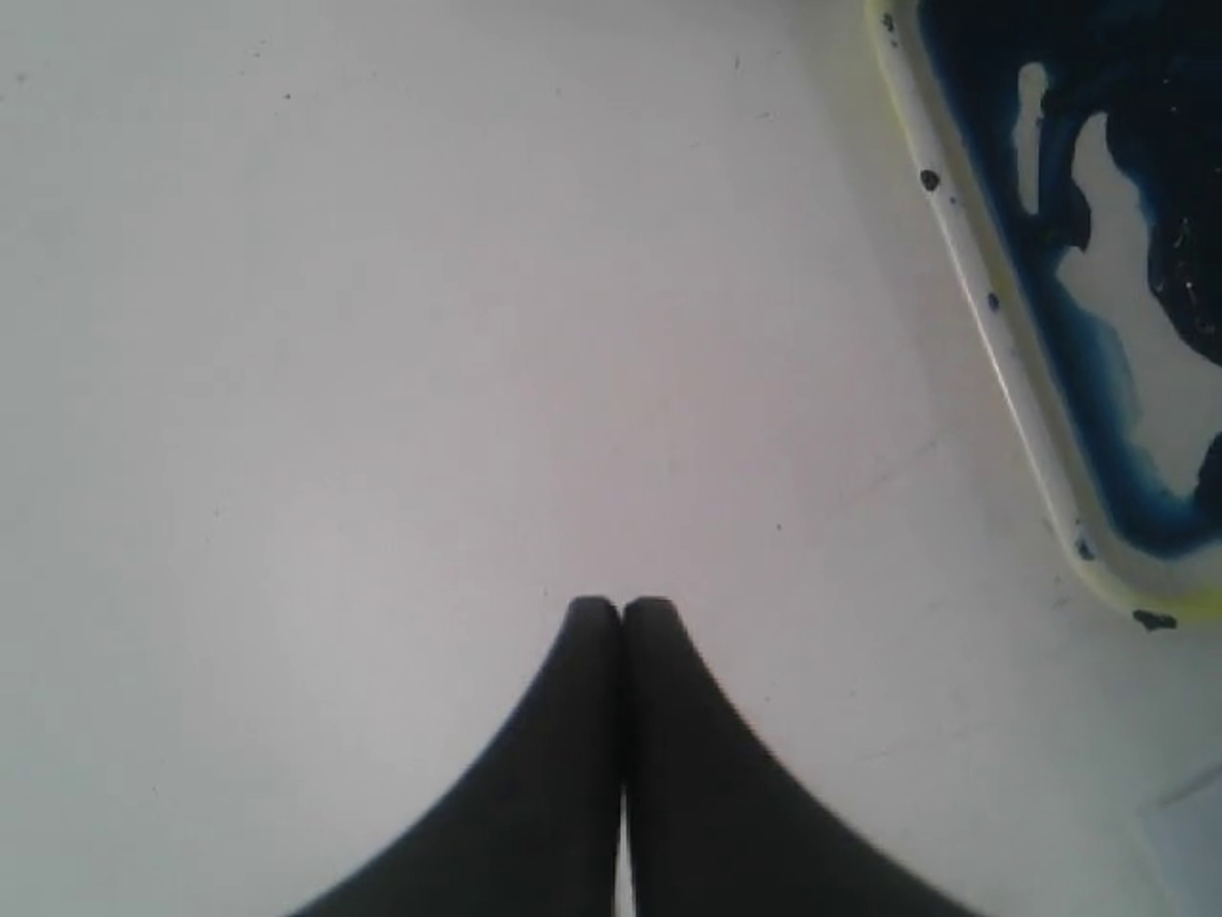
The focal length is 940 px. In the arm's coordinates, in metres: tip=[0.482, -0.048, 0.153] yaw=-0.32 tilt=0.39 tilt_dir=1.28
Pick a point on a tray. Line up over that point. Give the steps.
Tray: pixel (1075, 247)
Where the gripper would land: (620, 551)
Error right in the image ≈ 0.118 m
Error up in the image ≈ 0.079 m
Image right, in the arm's axes = (cos(yaw), sin(yaw)) = (cos(-0.32), sin(-0.32)) = (0.949, -0.315)
Image up, in the arm's axes = (-sin(yaw), cos(yaw)) = (0.315, 0.949)
Move = error right * image right + error up * image up = 0.118 * (0.949, -0.315) + 0.079 * (0.315, 0.949) = (0.137, 0.038) m
Goal = tip + move = (0.482, -0.048) + (0.137, 0.038) = (0.619, -0.010) m
Distance to move = sqrt(0.137^2 + 0.038^2) = 0.142 m
Lined up already (within 0.02 m)? 0.142 >= 0.02, so no
